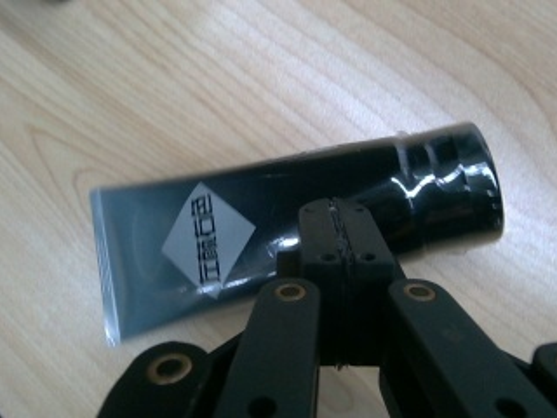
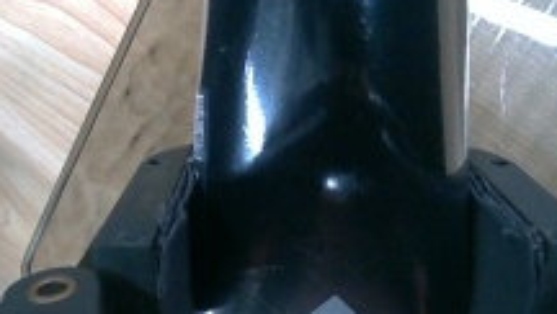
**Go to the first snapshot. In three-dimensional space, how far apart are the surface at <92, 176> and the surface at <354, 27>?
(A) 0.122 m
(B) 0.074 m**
A

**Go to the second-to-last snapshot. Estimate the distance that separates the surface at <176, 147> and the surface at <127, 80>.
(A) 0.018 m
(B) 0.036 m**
B

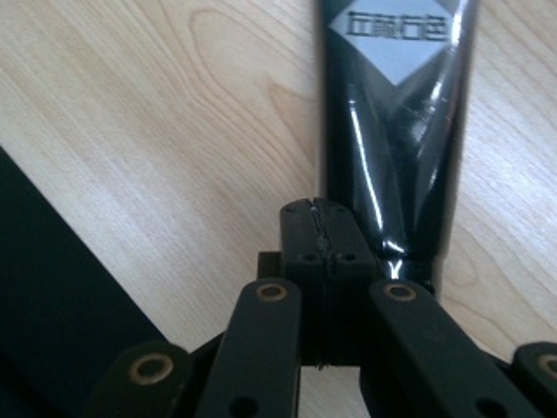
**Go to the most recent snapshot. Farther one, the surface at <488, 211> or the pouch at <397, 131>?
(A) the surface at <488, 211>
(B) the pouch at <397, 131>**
A

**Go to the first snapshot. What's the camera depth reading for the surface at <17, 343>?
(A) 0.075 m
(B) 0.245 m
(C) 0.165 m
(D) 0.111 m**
C

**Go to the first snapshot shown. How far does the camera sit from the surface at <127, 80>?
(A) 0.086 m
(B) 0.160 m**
B

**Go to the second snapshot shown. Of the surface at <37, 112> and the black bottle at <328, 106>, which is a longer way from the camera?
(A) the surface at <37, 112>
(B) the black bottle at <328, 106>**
A

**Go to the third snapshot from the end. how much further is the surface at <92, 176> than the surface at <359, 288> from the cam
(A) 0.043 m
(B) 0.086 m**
B

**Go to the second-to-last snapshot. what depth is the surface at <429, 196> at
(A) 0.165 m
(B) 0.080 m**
B

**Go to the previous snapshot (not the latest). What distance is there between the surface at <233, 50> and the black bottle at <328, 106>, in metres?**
0.017 m

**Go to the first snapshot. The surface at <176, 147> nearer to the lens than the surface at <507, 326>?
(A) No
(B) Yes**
A

